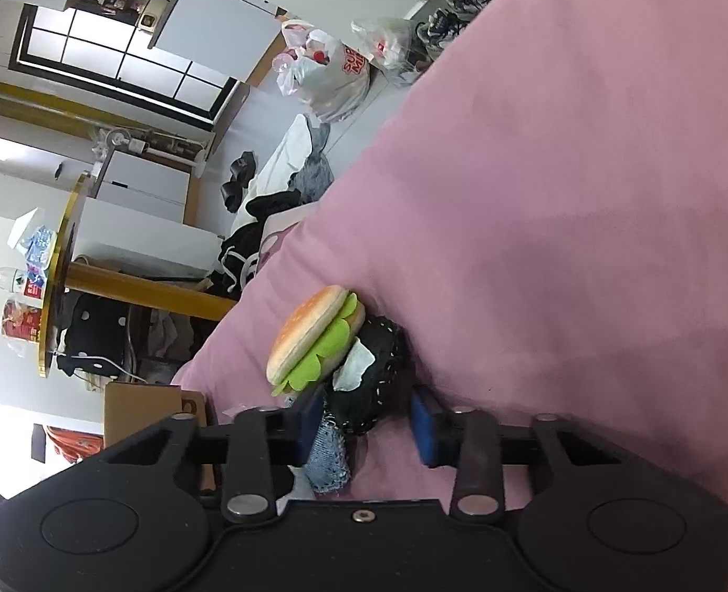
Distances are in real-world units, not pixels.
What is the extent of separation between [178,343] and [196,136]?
195.5 cm

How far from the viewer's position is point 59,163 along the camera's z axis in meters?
2.138

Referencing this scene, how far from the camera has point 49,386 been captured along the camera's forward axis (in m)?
1.251

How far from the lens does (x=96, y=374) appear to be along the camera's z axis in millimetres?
1351

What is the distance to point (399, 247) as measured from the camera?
0.576ft

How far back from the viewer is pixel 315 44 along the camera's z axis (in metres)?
0.975

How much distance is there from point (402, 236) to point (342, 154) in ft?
3.470

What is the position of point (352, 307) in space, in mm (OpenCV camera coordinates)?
(-5, 5, 180)

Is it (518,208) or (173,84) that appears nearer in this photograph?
(518,208)

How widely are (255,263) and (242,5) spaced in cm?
158.6

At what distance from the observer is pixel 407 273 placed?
6.60 inches

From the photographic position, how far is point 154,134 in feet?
8.319

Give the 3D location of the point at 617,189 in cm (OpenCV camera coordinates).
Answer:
(7.6, -3.2, 9.6)

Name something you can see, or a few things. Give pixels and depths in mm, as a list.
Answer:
- plush burger (316, 340): 177 mm

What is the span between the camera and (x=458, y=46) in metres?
0.168

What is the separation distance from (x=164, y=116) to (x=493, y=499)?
328.3cm

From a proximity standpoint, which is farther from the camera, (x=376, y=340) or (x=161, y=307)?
(x=161, y=307)

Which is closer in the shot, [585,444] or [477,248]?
[585,444]
